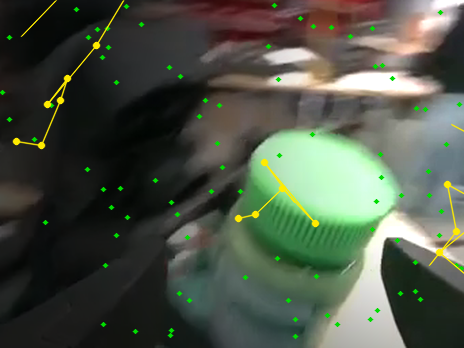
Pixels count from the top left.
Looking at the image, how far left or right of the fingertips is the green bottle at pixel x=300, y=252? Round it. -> Right 0.01 meters.
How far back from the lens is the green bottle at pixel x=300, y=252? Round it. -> About 0.12 meters.
